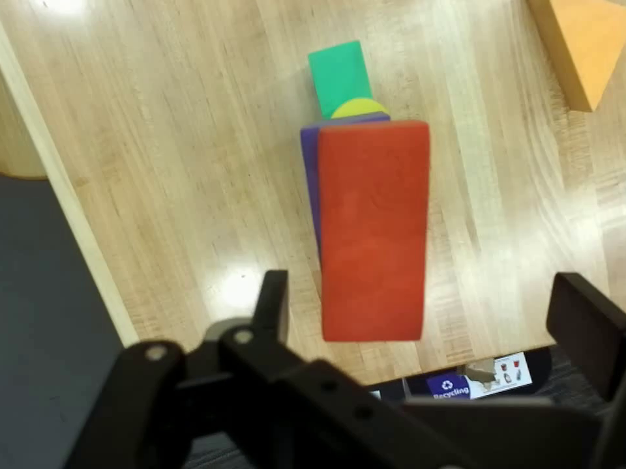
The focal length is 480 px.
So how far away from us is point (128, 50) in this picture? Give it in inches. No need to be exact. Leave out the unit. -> 16
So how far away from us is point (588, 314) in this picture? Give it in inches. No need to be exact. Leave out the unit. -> 5
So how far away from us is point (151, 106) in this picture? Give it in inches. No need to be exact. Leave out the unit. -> 17
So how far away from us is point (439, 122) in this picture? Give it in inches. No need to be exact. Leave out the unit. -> 16
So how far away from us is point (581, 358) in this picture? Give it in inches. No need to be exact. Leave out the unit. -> 5
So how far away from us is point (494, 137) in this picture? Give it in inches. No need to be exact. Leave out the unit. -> 16
